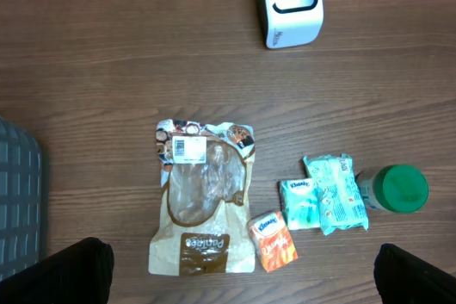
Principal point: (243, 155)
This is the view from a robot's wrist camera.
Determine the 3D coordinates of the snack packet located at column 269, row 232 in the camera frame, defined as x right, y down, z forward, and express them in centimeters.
(3.8, 11.1, 40.1)
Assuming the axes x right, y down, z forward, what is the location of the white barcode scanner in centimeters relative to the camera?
(7.4, -20.8, 42.0)
